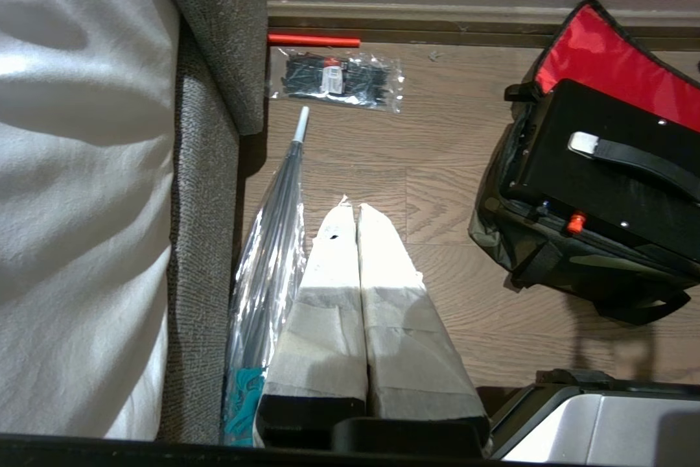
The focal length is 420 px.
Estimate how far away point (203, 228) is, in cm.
42.1
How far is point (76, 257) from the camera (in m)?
0.219
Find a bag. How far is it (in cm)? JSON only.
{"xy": [553, 259], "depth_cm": 56.6}
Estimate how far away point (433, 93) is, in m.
0.734
